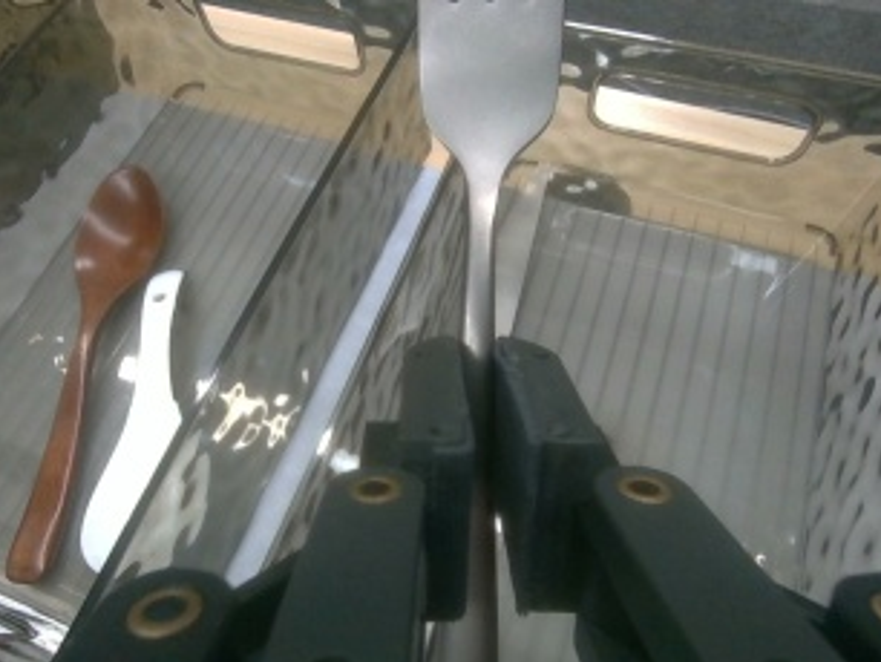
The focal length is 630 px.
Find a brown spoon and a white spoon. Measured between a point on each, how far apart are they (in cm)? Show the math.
Brown spoon: at (90, 332), depth ≈ 26.3 cm
White spoon: at (139, 418), depth ≈ 24.2 cm
Difference across the image ≈ 4.5 cm
Depth difference = 26.3 − 24.2 = 2.1 cm
Total distance = √(difference across the image² + depth difference²) = √(4.5² + 2.1²) = 5.0 cm
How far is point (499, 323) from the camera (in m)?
0.264
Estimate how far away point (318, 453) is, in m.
0.247
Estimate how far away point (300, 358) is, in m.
0.232
